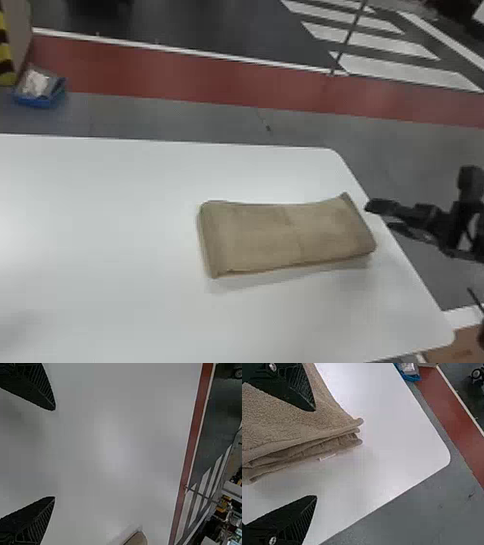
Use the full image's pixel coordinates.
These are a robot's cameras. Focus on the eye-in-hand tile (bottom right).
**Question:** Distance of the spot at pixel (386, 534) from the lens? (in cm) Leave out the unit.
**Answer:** 114.3

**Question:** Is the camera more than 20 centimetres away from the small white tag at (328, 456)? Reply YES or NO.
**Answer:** YES.

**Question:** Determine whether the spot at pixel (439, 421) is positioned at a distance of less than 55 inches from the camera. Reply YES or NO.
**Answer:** NO.

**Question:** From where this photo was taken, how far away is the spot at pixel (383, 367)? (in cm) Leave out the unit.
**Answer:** 44.8

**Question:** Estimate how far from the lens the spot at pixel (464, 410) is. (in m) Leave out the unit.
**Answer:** 2.503

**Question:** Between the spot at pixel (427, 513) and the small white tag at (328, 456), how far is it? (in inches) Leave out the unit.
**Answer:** 51.2

